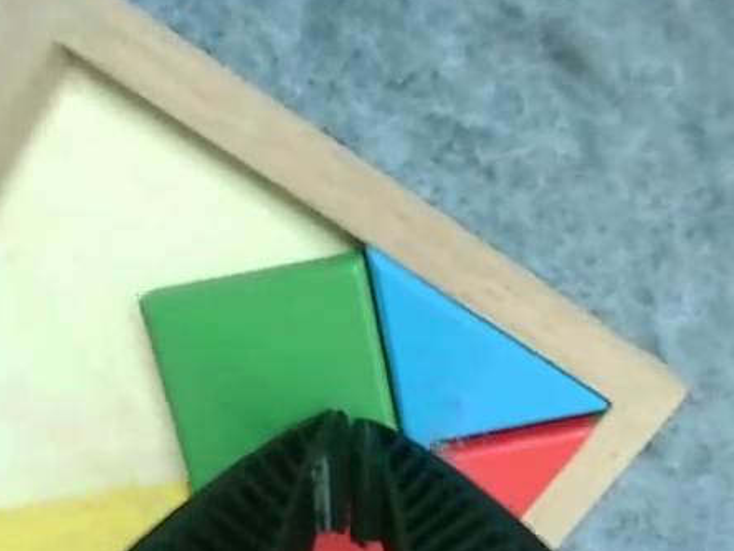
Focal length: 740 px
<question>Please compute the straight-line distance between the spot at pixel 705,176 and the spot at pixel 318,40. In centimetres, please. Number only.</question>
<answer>6.6</answer>
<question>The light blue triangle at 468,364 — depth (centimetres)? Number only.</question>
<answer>11.9</answer>
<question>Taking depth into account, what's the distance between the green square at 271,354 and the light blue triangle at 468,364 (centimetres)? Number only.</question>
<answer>3.1</answer>
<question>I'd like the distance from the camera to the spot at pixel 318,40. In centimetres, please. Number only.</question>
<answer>11.5</answer>
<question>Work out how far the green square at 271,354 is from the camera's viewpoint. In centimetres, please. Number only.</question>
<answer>11.8</answer>
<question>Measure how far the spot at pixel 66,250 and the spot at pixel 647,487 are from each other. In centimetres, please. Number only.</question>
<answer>10.9</answer>
